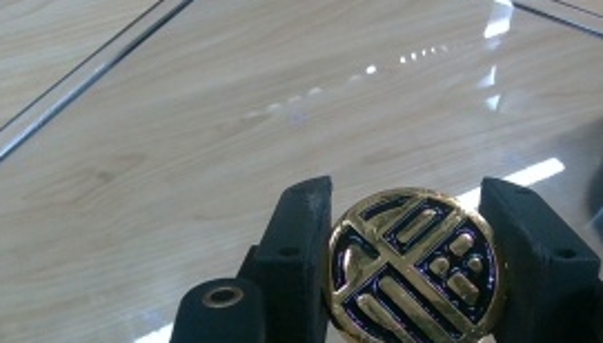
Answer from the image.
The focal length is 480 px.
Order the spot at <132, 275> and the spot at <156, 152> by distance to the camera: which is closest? Pretty sure it's the spot at <132, 275>.
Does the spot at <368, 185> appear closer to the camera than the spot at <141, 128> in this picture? yes
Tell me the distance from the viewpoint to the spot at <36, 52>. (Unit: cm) The camera is 34.4 cm from the spot at <36, 52>.
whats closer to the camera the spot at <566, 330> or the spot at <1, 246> It looks like the spot at <566, 330> is nearer.
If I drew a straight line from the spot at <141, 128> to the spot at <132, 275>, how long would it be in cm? I get 9.5 cm.
